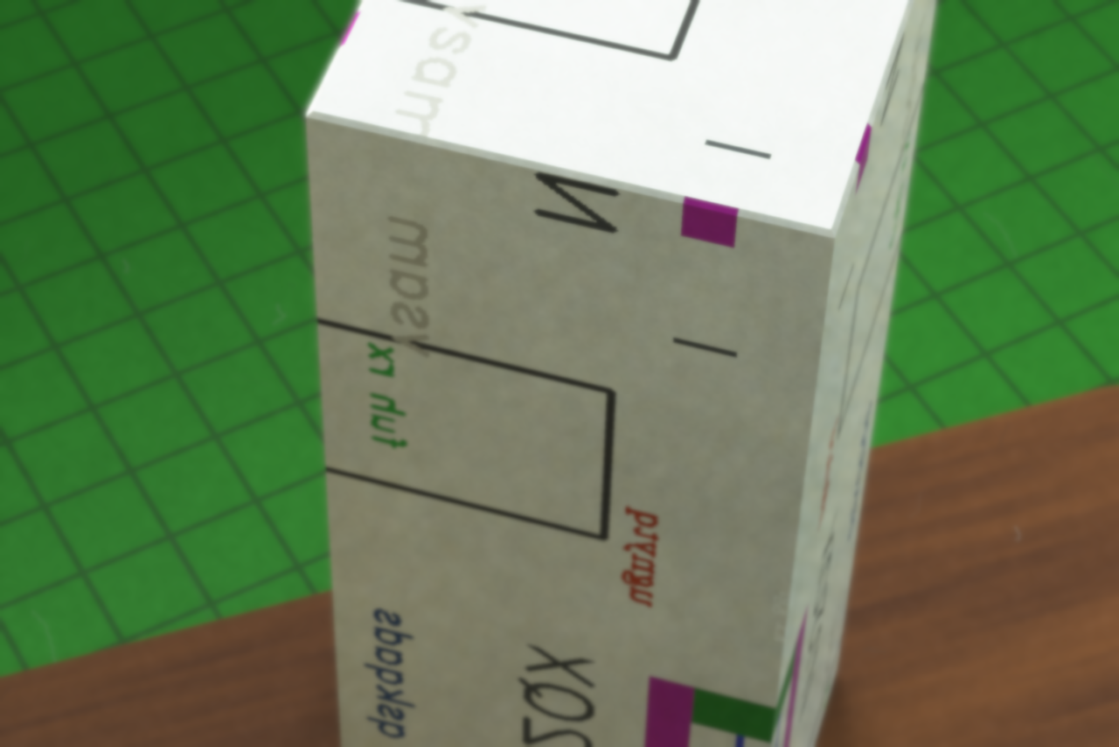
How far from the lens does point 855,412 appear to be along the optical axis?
20.80 inches

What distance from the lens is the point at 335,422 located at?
49.0cm

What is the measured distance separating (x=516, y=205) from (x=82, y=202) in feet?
0.95

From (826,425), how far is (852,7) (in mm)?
65

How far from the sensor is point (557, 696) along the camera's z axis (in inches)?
20.78

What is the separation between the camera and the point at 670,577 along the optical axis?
1.622 feet

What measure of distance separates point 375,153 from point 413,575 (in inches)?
3.78

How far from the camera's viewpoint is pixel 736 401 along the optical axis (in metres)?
0.46

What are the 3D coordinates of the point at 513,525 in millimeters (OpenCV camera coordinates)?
(-7, 24, 496)

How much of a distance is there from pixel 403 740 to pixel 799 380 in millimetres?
133

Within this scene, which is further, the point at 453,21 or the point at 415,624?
the point at 415,624

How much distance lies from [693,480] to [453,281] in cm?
4.9

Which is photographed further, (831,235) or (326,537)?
(326,537)

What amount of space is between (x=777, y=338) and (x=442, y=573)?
90mm

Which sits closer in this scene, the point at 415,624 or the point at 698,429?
the point at 698,429

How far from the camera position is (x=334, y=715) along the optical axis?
2.044 ft

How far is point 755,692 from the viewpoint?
510mm

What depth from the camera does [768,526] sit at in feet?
1.57

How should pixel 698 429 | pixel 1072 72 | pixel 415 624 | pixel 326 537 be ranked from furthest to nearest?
1. pixel 1072 72
2. pixel 326 537
3. pixel 415 624
4. pixel 698 429

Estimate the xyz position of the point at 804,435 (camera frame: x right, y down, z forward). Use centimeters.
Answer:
(3.5, 0.9, 46.0)

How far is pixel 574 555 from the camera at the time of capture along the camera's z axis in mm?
497

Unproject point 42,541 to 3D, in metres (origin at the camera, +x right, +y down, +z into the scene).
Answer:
(-0.106, 0.034, 0.651)

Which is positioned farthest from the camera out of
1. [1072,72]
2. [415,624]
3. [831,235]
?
[1072,72]
